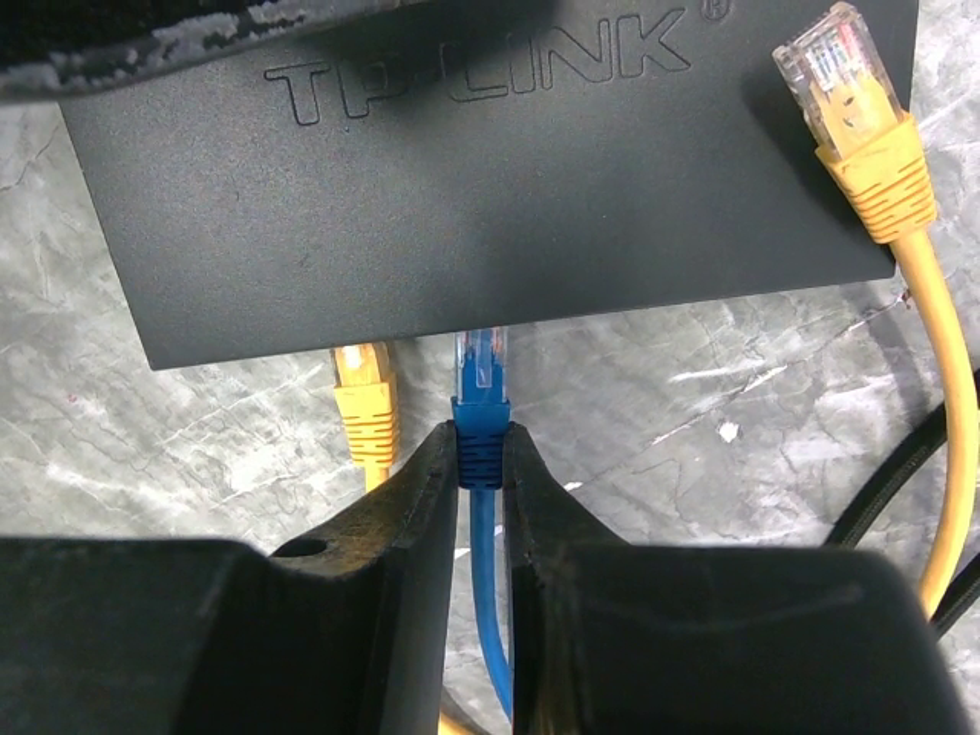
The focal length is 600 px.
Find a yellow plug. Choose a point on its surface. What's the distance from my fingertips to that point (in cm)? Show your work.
Where the fingertips would meet: at (479, 439), depth ~ 14.9 cm
Yellow plug: at (365, 391), depth ~ 13.8 cm
Forward = object depth - fingertip depth = 13.8 - 14.9 = -1.1 cm
Right of the fingertips ~ -2.6 cm
Down from the fingertips ~ -1.2 cm
Straight-line distance = sqrt(forward**2 + right**2 + down**2) = sqrt((-1.1)**2 + (-2.6)**2 + (-1.2)**2) = 3.1 cm
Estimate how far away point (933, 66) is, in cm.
13.1
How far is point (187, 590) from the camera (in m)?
0.033
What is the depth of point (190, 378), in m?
0.158
